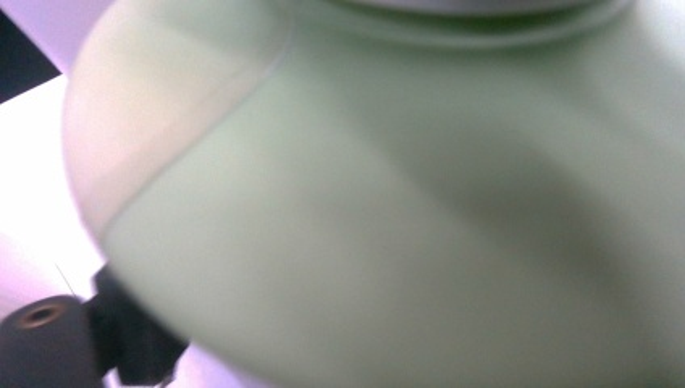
The depth of pixel column 31, row 178 is 26.4 cm.
distance from pixel column 31, row 277 to pixel column 31, row 178 is roughly 8.7 cm
The distance separating pixel column 52, row 167 and pixel column 36, row 220 is roughly 4.8 cm.
